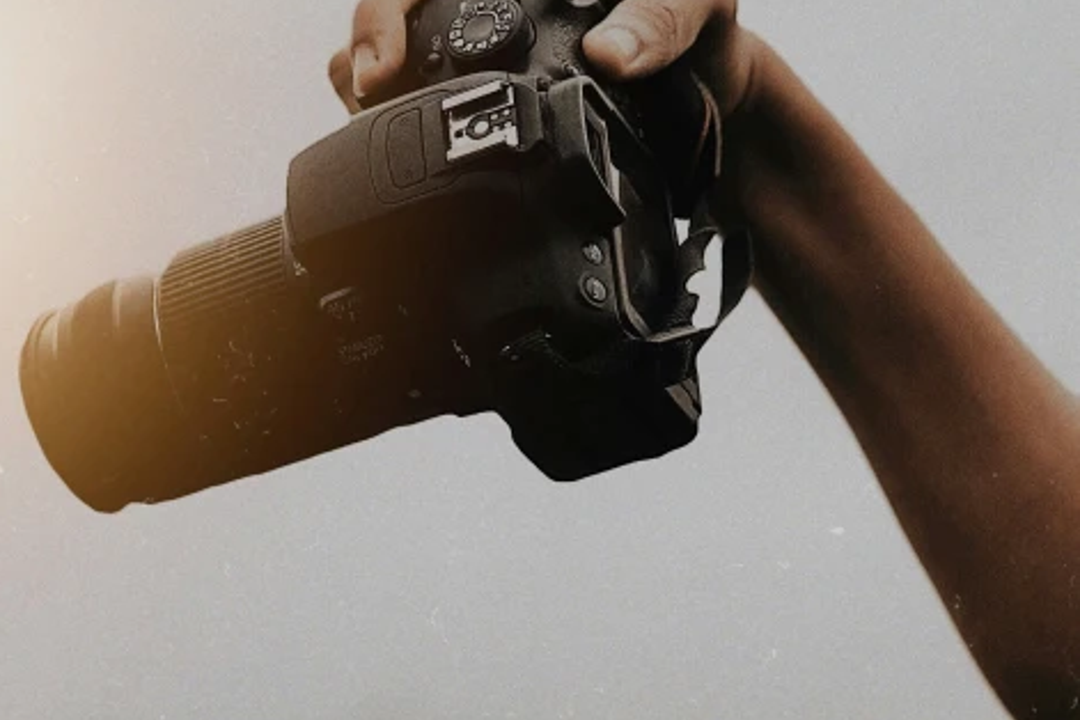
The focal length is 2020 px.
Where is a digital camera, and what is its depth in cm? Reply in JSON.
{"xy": [420, 267], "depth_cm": 55.8}
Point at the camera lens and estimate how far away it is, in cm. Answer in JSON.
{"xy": [173, 374], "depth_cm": 59.9}
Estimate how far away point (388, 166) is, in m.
0.552
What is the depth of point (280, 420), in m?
0.594
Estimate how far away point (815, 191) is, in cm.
71.2
